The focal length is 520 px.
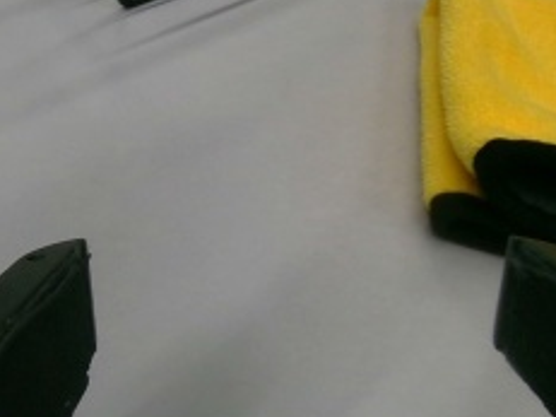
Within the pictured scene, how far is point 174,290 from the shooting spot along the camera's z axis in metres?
0.157

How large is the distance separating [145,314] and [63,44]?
0.437 ft

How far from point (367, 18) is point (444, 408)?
0.187 meters

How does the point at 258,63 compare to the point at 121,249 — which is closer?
the point at 121,249

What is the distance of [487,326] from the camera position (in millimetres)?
166

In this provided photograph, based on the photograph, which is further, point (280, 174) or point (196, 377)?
point (280, 174)

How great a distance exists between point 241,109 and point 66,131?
0.223 ft

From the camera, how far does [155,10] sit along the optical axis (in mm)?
242

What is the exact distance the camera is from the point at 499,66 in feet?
0.696

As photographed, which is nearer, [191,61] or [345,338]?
[345,338]

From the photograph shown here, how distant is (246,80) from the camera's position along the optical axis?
220 mm

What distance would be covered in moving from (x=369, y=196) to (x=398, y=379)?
0.067m

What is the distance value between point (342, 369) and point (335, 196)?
64 millimetres

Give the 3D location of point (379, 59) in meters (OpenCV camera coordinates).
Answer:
(0.045, -0.067, 0.243)

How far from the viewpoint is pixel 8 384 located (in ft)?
0.207

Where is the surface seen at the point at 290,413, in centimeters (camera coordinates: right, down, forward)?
(0.3, 5.6, 14.0)

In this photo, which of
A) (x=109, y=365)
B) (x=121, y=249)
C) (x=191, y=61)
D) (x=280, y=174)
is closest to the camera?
(x=109, y=365)

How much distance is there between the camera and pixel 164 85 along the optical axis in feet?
0.696

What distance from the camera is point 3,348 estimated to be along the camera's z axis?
0.062m

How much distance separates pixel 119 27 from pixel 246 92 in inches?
2.69

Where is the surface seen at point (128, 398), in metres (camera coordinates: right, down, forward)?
(-0.040, 0.051, 0.135)

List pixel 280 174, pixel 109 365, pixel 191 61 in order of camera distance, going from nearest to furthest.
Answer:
pixel 109 365, pixel 280 174, pixel 191 61

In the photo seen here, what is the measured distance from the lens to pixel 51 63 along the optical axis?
8.29 inches
